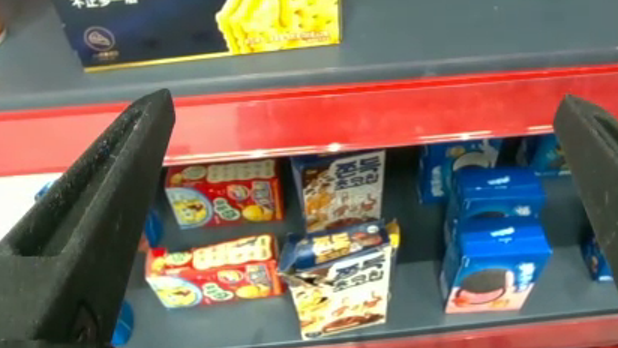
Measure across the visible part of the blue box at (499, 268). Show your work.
Physical span ≈ 11.3 cm
Edge pixels: (441, 270), (543, 267)
Span in the image = √((543 − 441)² + (270 − 267)²) = 102 px
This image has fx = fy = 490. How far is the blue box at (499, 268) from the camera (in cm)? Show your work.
Depth = focal length × physical span / span in the image = 490 × 11.3 / 102 = 54.3 cm
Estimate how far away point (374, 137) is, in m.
0.306
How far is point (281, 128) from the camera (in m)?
0.298
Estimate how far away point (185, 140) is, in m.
0.297
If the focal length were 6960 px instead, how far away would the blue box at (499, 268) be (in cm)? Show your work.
Depth = focal length × physical span / span in the image = 6960 × 11.3 / 102 = 771.1 cm
